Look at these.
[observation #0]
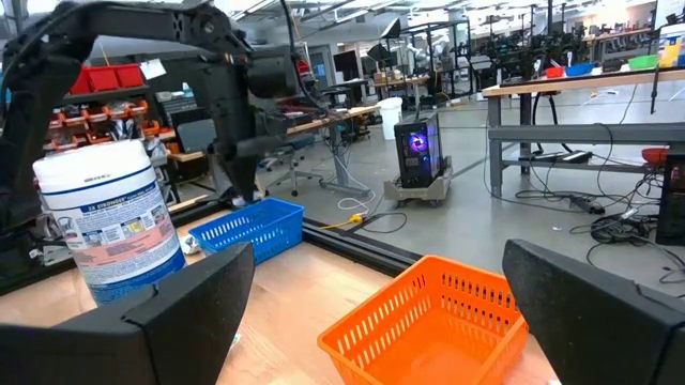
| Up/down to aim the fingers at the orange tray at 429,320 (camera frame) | Down. |
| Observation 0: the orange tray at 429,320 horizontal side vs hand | Right. |
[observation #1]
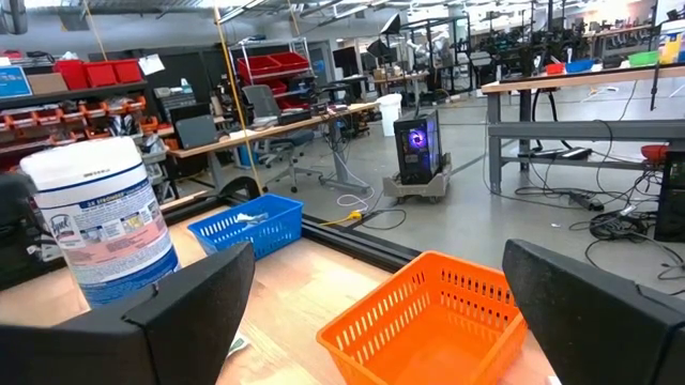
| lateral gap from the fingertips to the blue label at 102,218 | 23 centimetres left. |
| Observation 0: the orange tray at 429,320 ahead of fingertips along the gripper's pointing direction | 18 centimetres. |
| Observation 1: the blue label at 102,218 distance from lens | 31 centimetres. |
